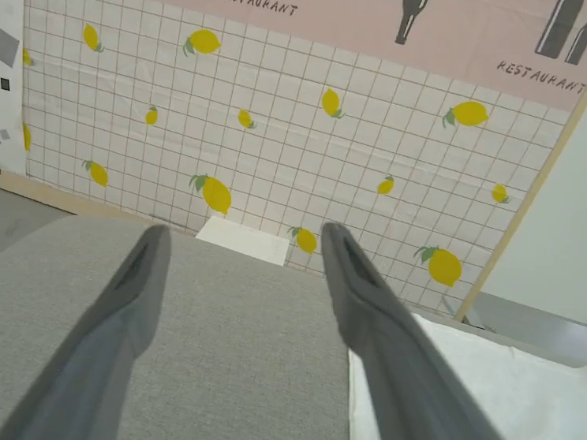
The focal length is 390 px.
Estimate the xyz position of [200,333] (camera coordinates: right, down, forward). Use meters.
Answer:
(-0.085, 0.105, 0.352)

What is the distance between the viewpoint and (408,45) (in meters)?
0.830

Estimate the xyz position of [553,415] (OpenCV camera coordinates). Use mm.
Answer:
(241, 182, 398)

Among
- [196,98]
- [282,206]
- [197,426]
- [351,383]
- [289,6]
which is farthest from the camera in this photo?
[282,206]

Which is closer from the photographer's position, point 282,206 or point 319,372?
point 319,372

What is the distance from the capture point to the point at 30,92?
931 millimetres

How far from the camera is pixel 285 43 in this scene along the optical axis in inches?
33.17

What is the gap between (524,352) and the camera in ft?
1.619

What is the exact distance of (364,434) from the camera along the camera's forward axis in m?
0.308

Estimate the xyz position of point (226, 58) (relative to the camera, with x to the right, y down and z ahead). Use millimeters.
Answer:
(-152, -367, 863)

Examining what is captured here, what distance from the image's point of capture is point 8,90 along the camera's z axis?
92.8cm

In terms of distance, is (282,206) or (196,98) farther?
(282,206)

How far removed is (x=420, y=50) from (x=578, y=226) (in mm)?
658

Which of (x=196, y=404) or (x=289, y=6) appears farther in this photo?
(x=289, y=6)

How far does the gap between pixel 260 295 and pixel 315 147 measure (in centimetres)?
56.9

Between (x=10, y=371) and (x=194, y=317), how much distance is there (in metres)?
0.158

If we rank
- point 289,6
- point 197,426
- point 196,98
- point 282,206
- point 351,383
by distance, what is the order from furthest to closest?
point 282,206, point 196,98, point 289,6, point 351,383, point 197,426

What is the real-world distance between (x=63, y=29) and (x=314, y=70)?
61.5 cm

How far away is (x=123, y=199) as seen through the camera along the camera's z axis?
1.043 meters

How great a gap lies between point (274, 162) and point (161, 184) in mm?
315

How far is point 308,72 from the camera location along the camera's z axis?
0.865m

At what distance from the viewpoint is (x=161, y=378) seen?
29.7 cm

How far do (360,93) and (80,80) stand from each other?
68.5 cm
